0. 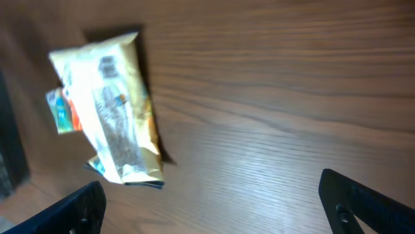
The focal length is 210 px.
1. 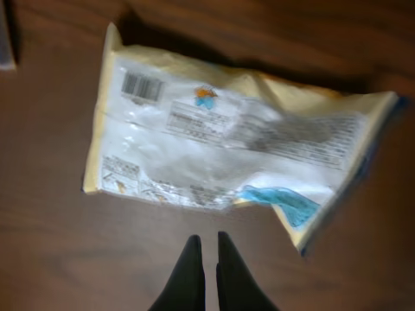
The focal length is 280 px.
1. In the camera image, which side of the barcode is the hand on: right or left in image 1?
right
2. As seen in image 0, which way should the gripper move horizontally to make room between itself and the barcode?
right
